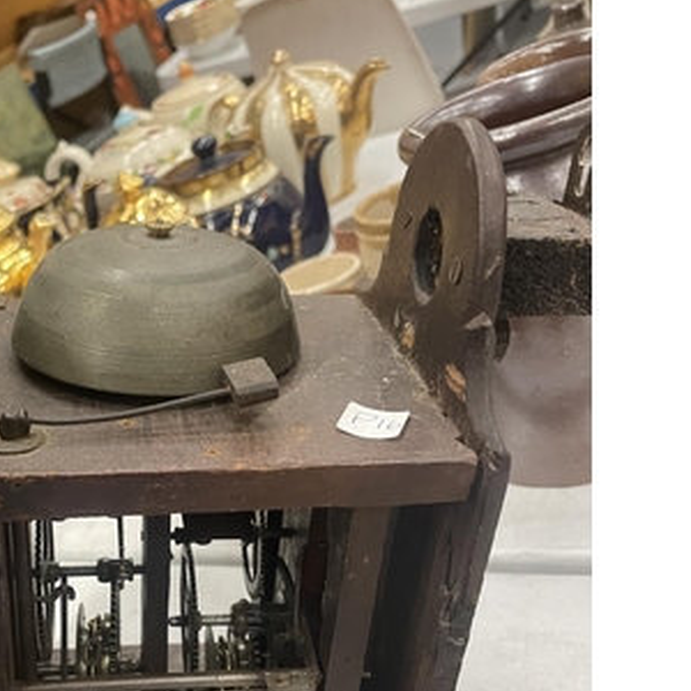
The gold-patterned teapot @ (x=312, y=116) and the ceramic teapot @ (x=254, y=196) sit about 0.22 metres from each other.
